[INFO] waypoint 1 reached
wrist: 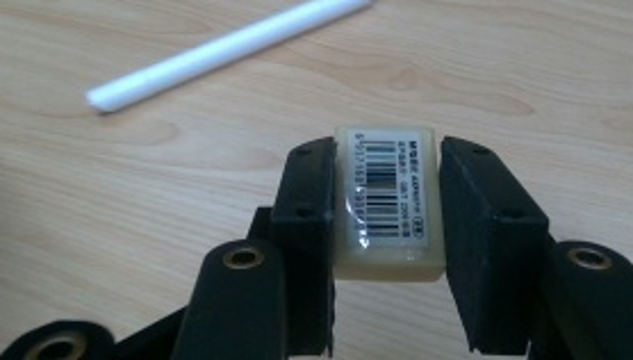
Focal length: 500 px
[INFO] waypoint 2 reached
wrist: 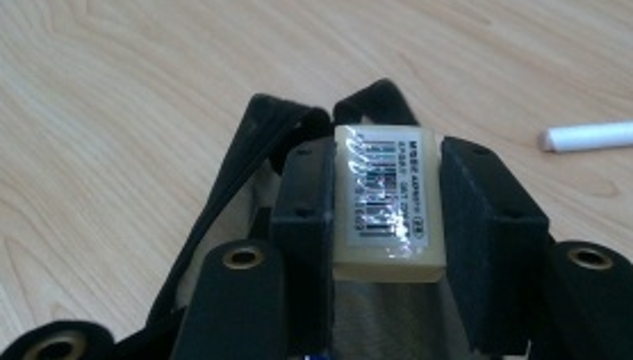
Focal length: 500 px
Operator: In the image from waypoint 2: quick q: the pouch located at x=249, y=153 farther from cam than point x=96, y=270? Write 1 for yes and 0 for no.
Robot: 0
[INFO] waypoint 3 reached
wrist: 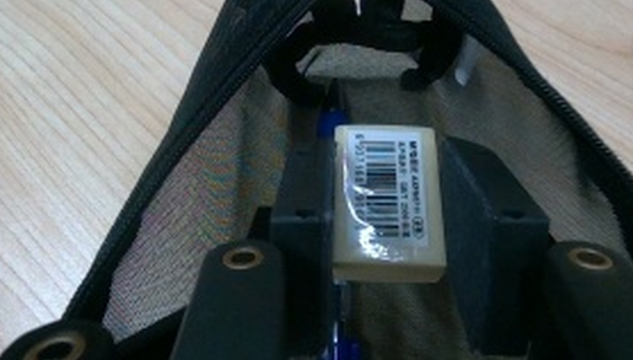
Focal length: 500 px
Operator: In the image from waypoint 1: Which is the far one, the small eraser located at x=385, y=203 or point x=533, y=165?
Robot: Point x=533, y=165
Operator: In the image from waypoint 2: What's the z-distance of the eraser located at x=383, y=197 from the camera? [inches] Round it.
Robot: 4 inches
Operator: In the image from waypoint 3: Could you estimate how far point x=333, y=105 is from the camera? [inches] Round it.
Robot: 7 inches
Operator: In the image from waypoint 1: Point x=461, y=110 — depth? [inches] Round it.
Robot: 8 inches
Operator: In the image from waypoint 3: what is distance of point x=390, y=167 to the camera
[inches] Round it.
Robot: 4 inches
